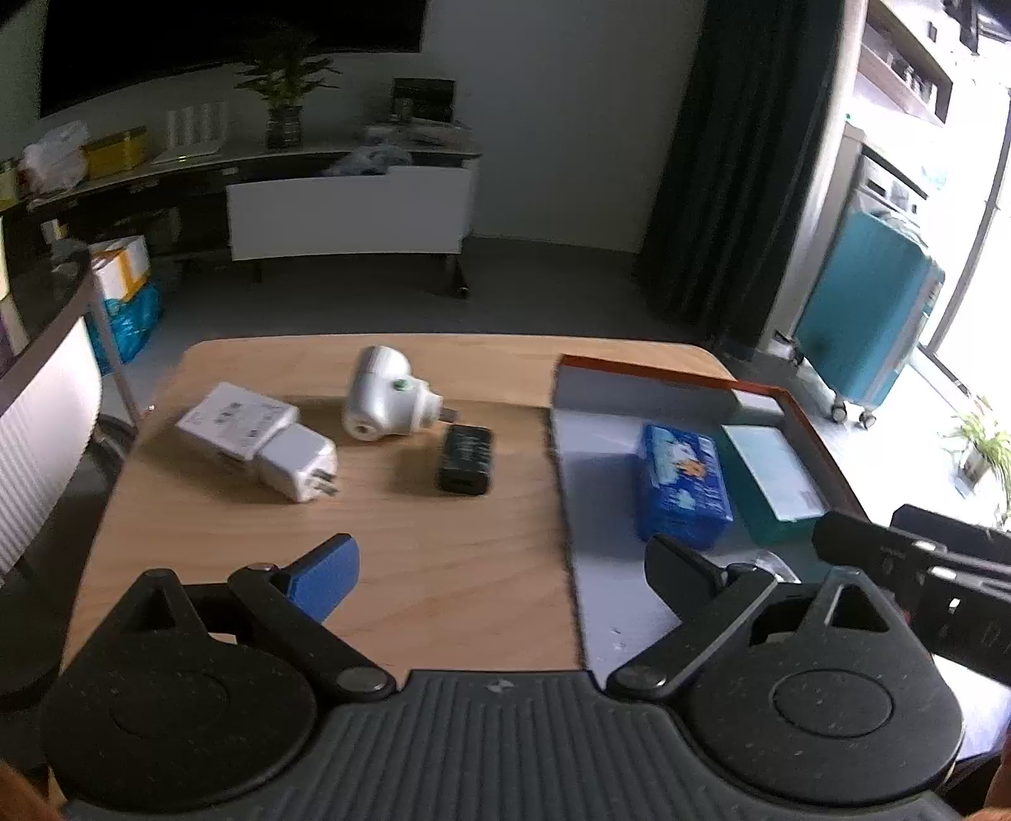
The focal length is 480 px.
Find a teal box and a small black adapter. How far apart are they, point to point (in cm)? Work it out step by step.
Teal box: pixel (774, 480), depth ~ 30.3 cm
Small black adapter: pixel (466, 460), depth ~ 30.1 cm
Gap in the image plane ~ 21.8 cm
Depth gap = 30.3 - 30.1 = 0.2 cm
Straight-line distance = sqrt(gap in the image plane**2 + depth gap**2) = sqrt(21.8**2 + 0.2**2) = 21.8 cm
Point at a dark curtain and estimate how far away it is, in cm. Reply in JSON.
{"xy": [740, 158], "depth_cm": 99.1}
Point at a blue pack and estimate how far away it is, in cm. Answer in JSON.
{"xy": [683, 487], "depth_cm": 28.4}
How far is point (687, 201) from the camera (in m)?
1.227
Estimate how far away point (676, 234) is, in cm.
129.7
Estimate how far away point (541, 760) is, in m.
0.046
